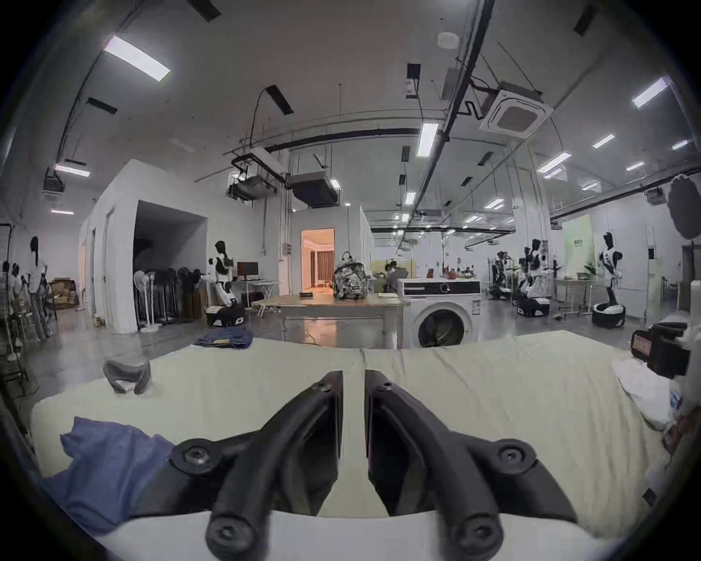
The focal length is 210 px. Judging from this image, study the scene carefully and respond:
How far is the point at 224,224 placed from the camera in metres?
4.776

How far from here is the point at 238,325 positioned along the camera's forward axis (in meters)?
3.446

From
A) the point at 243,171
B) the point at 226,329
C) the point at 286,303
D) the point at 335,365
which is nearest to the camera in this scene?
the point at 335,365

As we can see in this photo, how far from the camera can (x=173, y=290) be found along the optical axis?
3.606 meters

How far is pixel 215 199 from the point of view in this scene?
14.574 ft

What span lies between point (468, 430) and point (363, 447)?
0.232 m

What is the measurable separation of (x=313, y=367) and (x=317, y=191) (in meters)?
5.583

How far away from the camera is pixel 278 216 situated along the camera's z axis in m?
6.076

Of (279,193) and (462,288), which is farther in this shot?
(279,193)

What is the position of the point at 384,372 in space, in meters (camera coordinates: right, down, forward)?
(0.115, 0.315, 0.670)

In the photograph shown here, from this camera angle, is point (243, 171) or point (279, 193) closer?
point (243, 171)

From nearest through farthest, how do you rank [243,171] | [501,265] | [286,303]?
1. [286,303]
2. [243,171]
3. [501,265]

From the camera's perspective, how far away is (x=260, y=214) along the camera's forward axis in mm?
6116

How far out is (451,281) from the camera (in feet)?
4.481

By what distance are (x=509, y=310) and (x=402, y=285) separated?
14.375 feet

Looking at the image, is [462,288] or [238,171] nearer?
[462,288]

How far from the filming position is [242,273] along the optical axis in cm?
510.4

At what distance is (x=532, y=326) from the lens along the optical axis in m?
2.673

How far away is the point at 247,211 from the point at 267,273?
2.057 meters

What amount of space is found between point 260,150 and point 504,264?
7.443 m

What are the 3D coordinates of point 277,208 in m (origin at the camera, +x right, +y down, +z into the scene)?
(-2.311, -2.288, 6.071)

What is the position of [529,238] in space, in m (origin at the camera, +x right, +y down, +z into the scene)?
(5.538, -1.325, 4.793)

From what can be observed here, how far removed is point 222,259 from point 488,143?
818.9 centimetres
